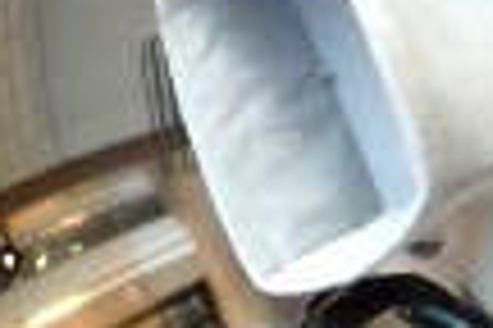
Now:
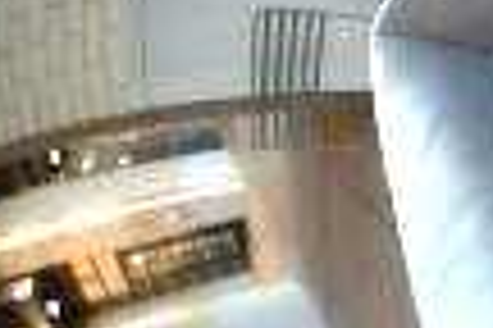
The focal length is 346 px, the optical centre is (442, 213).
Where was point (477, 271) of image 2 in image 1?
[269, 152]
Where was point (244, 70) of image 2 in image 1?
[142, 105]
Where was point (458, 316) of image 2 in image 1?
[258, 196]
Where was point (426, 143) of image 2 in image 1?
[205, 49]
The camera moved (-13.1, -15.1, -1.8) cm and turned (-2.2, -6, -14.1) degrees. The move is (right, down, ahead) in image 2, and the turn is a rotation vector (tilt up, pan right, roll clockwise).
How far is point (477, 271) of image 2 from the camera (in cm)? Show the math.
Match in image 1: (269, 152)
Lens distortion: too large to triangulate
Depth by eye ≈ 31.5 cm
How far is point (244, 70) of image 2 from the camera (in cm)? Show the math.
Match in image 1: (142, 105)
Lens distortion: too large to triangulate
Depth by eye ≈ 105.1 cm
